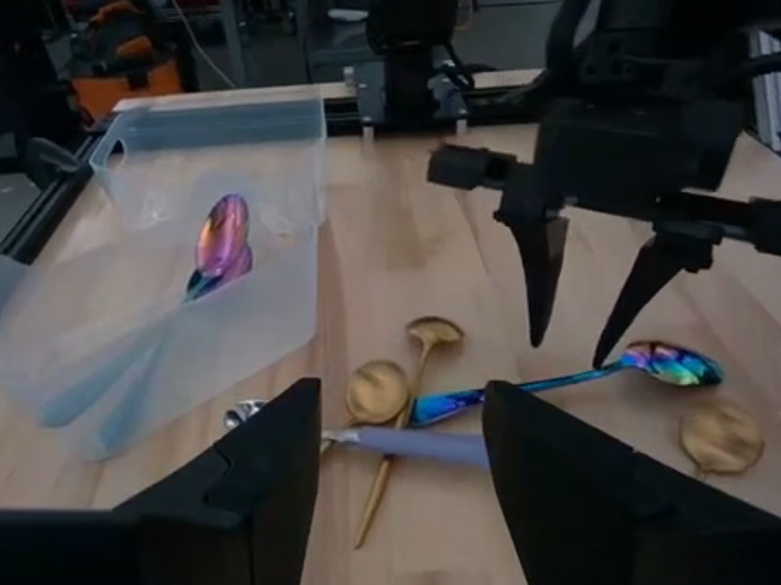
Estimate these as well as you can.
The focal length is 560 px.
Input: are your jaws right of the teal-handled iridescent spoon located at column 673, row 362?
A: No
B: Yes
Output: A
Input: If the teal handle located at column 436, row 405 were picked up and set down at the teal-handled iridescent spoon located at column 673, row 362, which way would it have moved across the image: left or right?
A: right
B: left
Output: A
